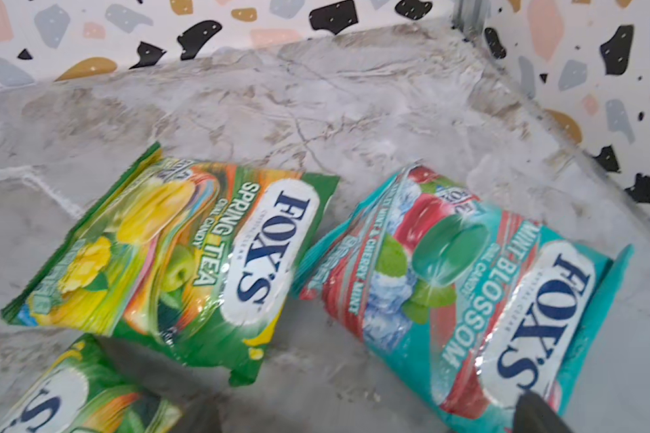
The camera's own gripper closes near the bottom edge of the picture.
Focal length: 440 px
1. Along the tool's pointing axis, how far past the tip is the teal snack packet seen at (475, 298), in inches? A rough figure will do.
4
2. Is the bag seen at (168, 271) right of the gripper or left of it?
left
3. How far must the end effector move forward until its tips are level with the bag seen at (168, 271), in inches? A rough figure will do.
5
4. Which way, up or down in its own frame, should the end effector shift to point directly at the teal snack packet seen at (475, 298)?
down
